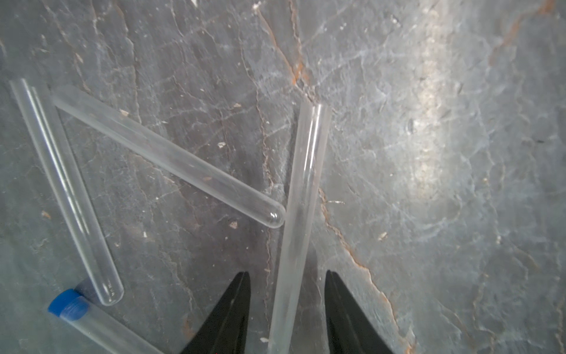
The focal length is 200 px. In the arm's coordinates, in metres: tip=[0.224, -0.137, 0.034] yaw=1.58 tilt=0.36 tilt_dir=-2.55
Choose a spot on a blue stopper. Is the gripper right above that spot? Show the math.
Blue stopper: at (65, 302)
Where the gripper would land: (294, 254)
Offset right in the image ≈ -0.172 m
Offset up in the image ≈ -0.049 m
Image right, in the arm's axes = (cos(yaw), sin(yaw)) = (cos(1.58), sin(1.58)) = (-0.009, 1.000)
Image up, in the arm's axes = (-sin(yaw), cos(yaw)) = (-1.000, -0.009)
Move = offset right * image right + offset up * image up = -0.172 * (-0.009, 1.000) + (-0.049) * (-1.000, -0.009) = (0.051, -0.172) m
Target = tip + move = (0.224, -0.137) + (0.051, -0.172) = (0.275, -0.309) m
Length of the move = sqrt(0.051^2 + (-0.172)^2) = 0.179 m
Lined up (within 0.02 m)? 0.179 >= 0.02, so no
